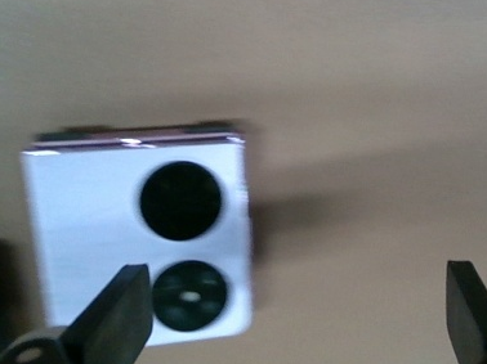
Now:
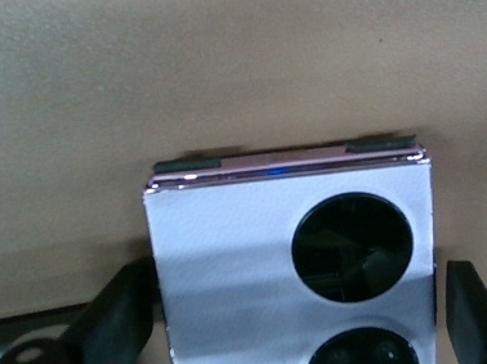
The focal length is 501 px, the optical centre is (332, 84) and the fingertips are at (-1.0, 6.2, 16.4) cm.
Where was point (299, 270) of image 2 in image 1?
[141, 215]
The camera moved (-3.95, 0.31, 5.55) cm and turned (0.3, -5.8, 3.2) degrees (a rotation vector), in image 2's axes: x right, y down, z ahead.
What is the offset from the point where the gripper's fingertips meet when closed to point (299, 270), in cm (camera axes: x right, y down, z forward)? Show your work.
In image 1: (141, 215)
Lens distortion: small
With the camera's turn undone = (141, 215) rotated by (-0.3, 5.8, -3.2) degrees = (204, 222)
Disparity in x = 204 - 299 = -95 px
Pixels from centre = 204 - 332 = -128 px
Depth = (focal length × move right - pixels from centre × move ahead) / disparity = (501 × (-3.95) - (-128) × 5.55) / (-95) = (-1978.95 - (-710.4)) / (-95) = -1268.55 / (-95) = 13.4 cm
Right of the camera = (x - centre x) × depth / focal length = (299 - 332) × 13.4 / 501 = -0.9 cm
Down from the camera = (y - centre y) × depth / focal length = (270 - 84) × 13.4 / 501 = 5.0 cm
Offset = (right, down, depth) - fingertips = (-0.9, 5.0, 13.4) - (-1.0, 6.2, 16.4) = (0.1, -1.2, -3.0) cm
Between the fingers? maybe
